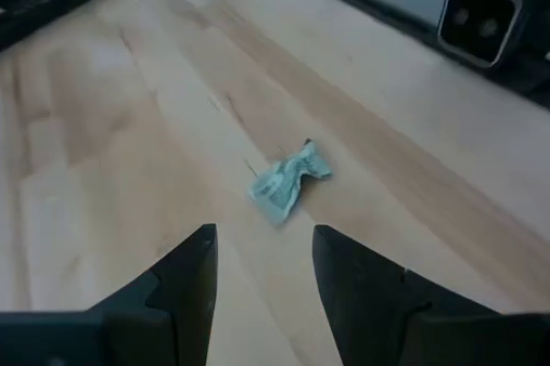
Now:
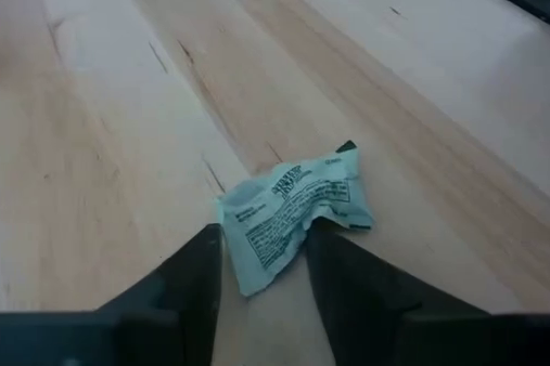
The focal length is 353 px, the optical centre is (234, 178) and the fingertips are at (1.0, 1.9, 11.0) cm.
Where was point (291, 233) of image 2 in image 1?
[291, 188]
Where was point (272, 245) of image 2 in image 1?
[282, 198]
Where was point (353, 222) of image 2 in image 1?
[321, 174]
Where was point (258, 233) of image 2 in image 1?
[275, 196]
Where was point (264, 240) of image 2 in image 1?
[278, 198]
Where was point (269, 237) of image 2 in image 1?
[280, 195]
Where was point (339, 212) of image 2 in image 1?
[310, 173]
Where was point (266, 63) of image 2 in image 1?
[274, 100]
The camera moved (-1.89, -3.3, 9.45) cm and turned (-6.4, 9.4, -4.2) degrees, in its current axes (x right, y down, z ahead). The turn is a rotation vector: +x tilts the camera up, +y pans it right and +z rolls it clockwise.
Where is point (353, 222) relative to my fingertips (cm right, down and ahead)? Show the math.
Match in image 1: (321, 174)
Lens distortion: small
Corrected for the turn = (321, 174) rotated by (6.4, -9.4, 4.2) degrees = (263, 139)
Parallax in x = 263 - 353 = -90 px
Pixels from centre = 263 - 234 = 29 px
Depth = (focal length × move right - pixels from centre × move ahead) / parallax = (353 × (-1.89) - 29 × 9.45) / (-90) = (-667.17 - 274.05) / (-90) = -941.22 / (-90) = 10.5 cm
Right of the camera = (x - centre x) × depth / focal length = (353 - 234) × 10.5 / 353 = 3.5 cm
Down from the camera = (y - centre y) × depth / focal length = (222 - 178) × 10.5 / 353 = 1.3 cm
From the fingertips = (right, down, depth) - fingertips = (3.5, 1.3, 10.5) - (1.0, 1.9, 11.0) = (2.5, -0.6, -0.5) cm
Between the fingers? maybe
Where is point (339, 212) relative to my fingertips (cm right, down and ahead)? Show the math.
Match in image 1: (310, 173)
Lens distortion: small
Corrected for the turn = (310, 173) rotated by (6.4, -9.4, 4.2) degrees = (253, 137)
Parallax in x = 253 - 339 = -86 px
Pixels from centre = 253 - 234 = 19 px
Depth = (focal length × move right - pixels from centre × move ahead) / parallax = (353 × (-1.89) - 19 × 9.45) / (-86) = (-667.17 - 179.55) / (-86) = -846.72 / (-86) = 9.8 cm
Right of the camera = (x - centre x) × depth / focal length = (339 - 234) × 9.8 / 353 = 2.9 cm
Down from the camera = (y - centre y) × depth / focal length = (212 - 178) × 9.8 / 353 = 0.9 cm
From the fingertips = (right, down, depth) - fingertips = (2.9, 0.9, 9.8) - (1.0, 1.9, 11.0) = (1.9, -1.0, -1.2) cm
Between the fingers? maybe
